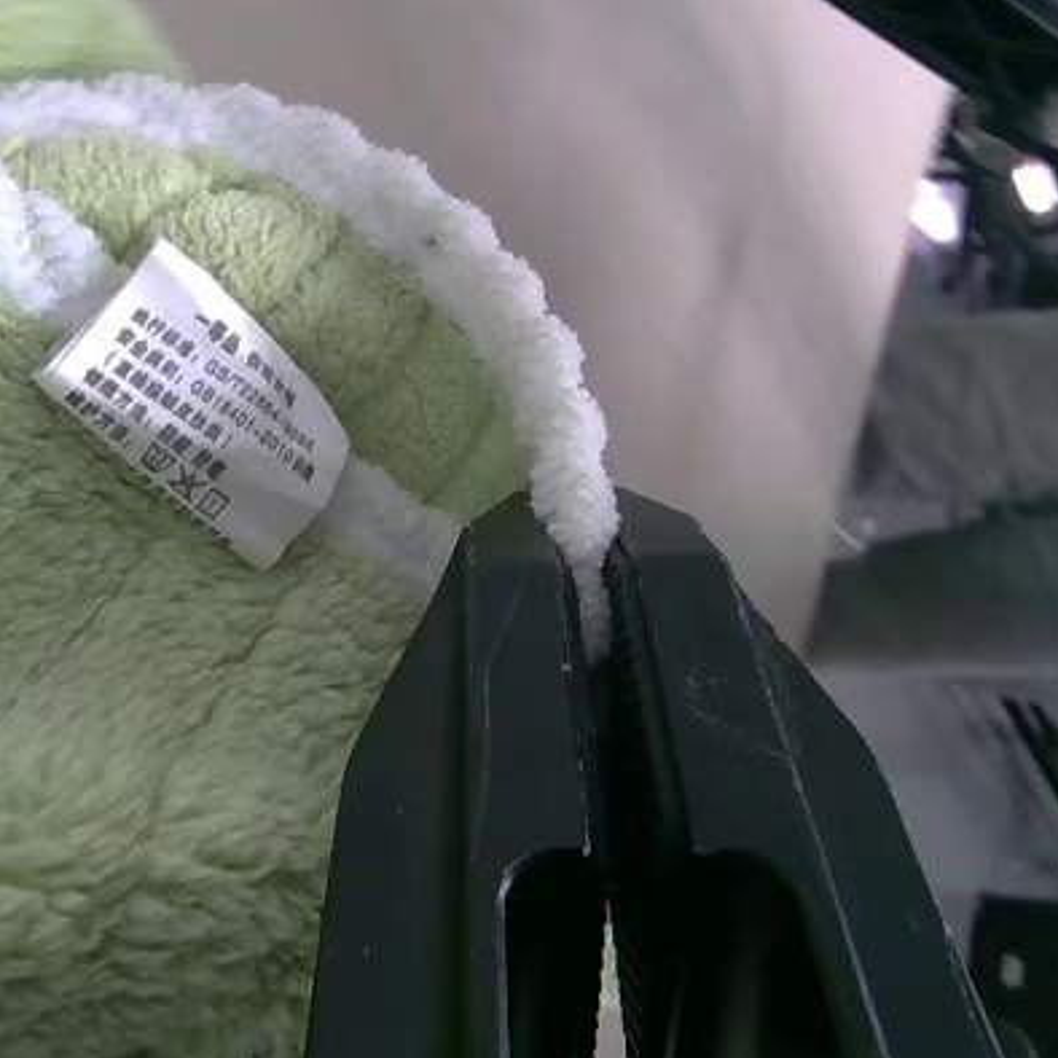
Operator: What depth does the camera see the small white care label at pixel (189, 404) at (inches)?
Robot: 3.9 inches
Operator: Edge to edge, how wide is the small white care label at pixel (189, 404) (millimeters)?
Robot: 18 millimeters
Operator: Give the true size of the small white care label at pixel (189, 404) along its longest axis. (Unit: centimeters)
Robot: 2.8 centimeters
